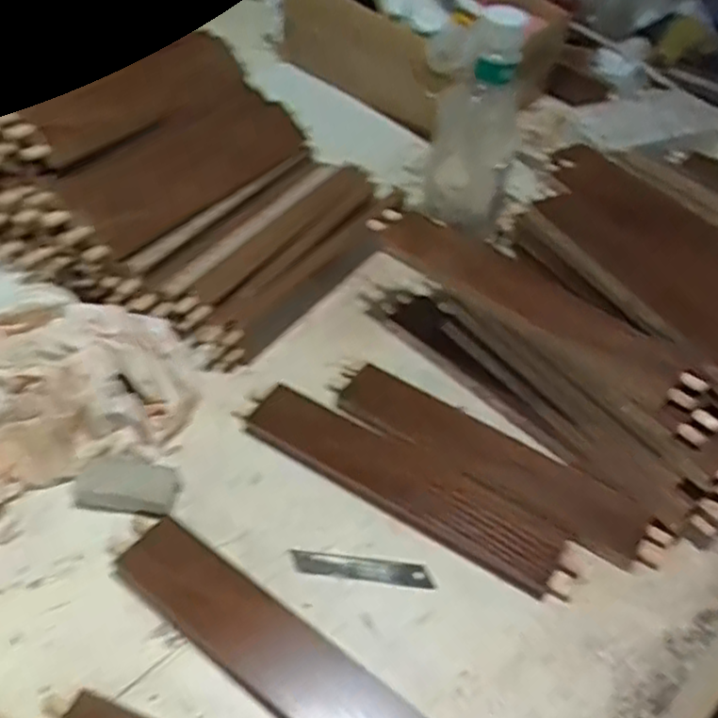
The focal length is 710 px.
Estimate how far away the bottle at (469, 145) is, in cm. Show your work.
Edges: (493, 55), (456, 227)
Real span ≈ 16.4 cm
Apparent span = √((493 − 456)² + (227 − 55)²) = 176 px
Distance = focal length × real span ÷ apparent span = 710 × 16.4 ÷ 176 = 66.2 cm
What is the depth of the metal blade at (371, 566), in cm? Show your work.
Edges: (291, 559), (430, 578)
Real span ≈ 9.8 cm
Apparent span = √((430 − 291)² + (578 − 559)²) = 140 px
Distance = focal length × real span ÷ apparent span = 710 × 9.8 ÷ 140 = 49.7 cm
